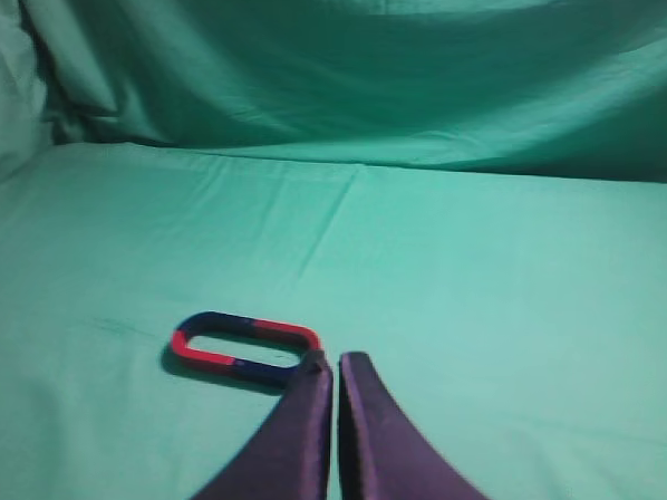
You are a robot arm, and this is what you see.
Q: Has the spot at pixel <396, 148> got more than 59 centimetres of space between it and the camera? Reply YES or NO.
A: YES
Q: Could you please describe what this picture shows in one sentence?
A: A red and navy oblong loop lies on a green cloth, with the dark jaws of a gripper reaching in from the bottom edge.
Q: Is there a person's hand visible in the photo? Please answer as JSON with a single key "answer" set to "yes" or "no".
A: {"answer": "no"}
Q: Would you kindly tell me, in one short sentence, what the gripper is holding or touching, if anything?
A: The jaw tips are right by one end of the item on the cloth, but it isn't clear whether they are touching or holding it.
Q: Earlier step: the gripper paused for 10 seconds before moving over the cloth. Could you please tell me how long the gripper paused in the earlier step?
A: 10 seconds
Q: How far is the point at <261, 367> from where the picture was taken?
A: 52.2 centimetres
